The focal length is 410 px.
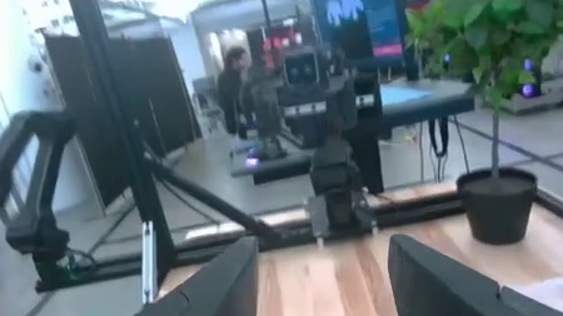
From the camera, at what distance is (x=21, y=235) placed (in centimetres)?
76.9

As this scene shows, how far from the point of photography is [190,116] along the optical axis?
5479 mm

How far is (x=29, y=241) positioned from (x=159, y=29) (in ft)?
14.82

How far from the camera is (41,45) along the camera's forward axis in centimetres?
411.3

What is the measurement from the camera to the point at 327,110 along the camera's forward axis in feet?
1.66

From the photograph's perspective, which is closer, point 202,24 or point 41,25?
point 41,25

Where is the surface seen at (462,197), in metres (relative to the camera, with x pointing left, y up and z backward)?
(-0.303, -0.067, -0.673)

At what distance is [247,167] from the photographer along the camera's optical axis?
117.9cm

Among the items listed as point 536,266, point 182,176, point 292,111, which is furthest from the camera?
point 182,176

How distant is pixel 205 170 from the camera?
15.075 ft

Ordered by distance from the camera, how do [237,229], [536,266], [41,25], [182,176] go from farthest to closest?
[41,25] > [237,229] > [182,176] > [536,266]

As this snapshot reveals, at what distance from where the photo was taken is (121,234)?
3472 mm

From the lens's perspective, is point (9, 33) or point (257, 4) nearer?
point (9, 33)

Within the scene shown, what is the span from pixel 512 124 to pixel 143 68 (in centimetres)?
420.3

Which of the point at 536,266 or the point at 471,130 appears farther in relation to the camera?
the point at 471,130

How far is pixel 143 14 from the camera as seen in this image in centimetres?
477.3

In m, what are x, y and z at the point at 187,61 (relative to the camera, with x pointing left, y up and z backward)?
(1.132, 1.149, -4.957)

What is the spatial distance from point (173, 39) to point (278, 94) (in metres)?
4.72

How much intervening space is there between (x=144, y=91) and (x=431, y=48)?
469.8 cm

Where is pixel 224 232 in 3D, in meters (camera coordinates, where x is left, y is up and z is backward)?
(0.126, -0.167, -0.897)

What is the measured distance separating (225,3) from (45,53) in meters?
2.02

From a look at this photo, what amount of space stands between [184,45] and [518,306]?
5.17 metres

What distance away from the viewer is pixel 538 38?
1.696ft
